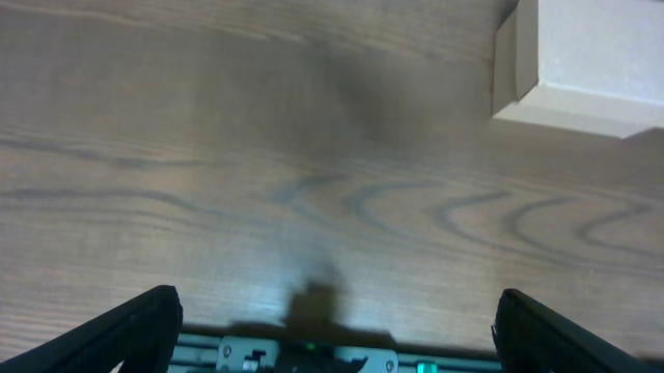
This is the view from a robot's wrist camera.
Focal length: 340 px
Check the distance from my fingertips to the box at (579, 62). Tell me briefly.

I'd put it at 415 mm.

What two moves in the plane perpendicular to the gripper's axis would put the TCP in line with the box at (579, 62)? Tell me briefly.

The gripper should go 266 mm right and 34 mm up.

